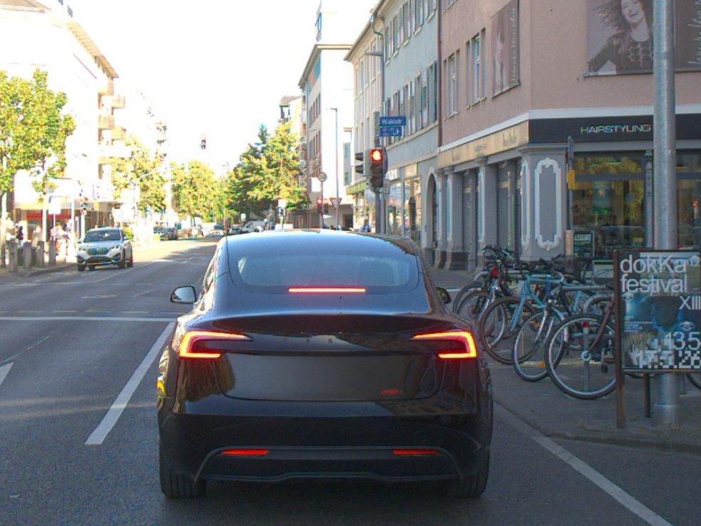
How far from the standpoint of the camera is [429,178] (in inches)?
1682

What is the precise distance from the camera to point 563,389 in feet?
34.8

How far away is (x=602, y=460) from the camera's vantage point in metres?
7.60

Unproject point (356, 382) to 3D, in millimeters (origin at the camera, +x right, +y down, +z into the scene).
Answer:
(28, 567, 5773)

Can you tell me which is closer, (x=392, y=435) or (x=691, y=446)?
(x=392, y=435)

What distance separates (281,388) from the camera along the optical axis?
5.74m

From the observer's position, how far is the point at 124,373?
38.8 ft

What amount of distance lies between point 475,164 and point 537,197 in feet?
22.4

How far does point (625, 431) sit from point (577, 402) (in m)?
1.45

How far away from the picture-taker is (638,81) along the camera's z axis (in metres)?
27.0

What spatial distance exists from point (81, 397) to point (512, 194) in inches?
847

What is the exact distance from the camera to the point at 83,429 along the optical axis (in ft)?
28.3

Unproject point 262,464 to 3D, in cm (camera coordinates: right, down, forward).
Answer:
(-43, 94, 567)

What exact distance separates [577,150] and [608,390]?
18.0 meters

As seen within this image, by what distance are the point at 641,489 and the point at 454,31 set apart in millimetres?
31622

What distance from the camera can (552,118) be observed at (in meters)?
27.5

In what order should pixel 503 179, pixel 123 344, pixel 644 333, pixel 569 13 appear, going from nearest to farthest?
pixel 644 333
pixel 123 344
pixel 569 13
pixel 503 179

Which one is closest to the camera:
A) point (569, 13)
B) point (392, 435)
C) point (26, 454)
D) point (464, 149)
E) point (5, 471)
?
point (392, 435)

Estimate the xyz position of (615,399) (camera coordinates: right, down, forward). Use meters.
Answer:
(2.27, 1.11, 10.09)

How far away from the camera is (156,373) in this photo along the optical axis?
38.5 feet

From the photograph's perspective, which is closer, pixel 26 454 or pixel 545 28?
pixel 26 454

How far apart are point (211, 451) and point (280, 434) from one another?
13.6 inches

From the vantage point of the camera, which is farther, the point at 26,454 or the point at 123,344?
the point at 123,344
